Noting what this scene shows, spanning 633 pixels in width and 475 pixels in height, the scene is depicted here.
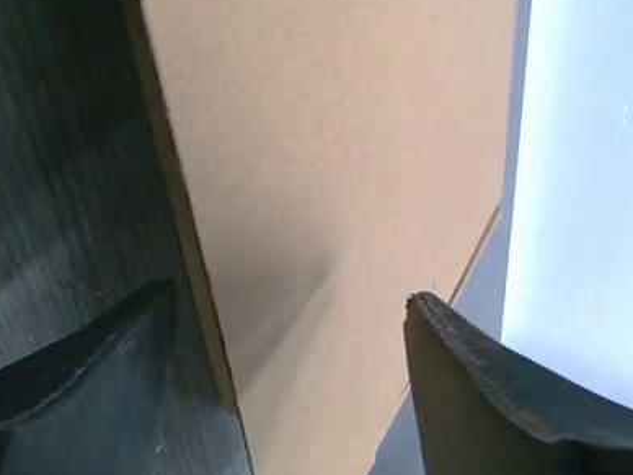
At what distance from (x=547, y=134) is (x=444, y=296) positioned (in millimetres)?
524

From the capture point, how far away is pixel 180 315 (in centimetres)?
21.6

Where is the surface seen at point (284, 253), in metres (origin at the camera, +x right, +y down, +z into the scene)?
(-0.007, 0.004, 0.141)

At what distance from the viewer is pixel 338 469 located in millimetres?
204

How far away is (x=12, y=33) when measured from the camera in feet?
0.458

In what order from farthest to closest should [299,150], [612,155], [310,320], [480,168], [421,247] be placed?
[612,155]
[480,168]
[421,247]
[310,320]
[299,150]

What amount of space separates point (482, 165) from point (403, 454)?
0.312 m

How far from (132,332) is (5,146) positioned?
2.52 inches

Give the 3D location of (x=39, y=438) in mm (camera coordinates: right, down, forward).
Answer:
(-31, 22, 71)

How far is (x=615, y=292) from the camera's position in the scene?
0.797 m

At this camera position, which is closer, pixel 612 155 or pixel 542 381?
pixel 542 381

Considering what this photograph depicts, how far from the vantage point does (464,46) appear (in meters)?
0.228

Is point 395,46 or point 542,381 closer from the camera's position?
point 542,381

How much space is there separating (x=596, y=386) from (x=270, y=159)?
0.881 meters

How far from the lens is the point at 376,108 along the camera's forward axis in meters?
0.167

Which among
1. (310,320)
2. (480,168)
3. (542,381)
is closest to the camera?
(542,381)

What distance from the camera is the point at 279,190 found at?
13.2 cm

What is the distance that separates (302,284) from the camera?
0.152 metres

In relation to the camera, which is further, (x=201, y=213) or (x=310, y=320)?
(x=310, y=320)

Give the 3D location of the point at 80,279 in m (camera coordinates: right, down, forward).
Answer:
(-0.065, 0.012, 0.173)

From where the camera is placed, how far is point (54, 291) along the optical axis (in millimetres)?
166

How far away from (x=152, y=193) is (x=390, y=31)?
0.084 m

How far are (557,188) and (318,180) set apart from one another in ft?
2.225
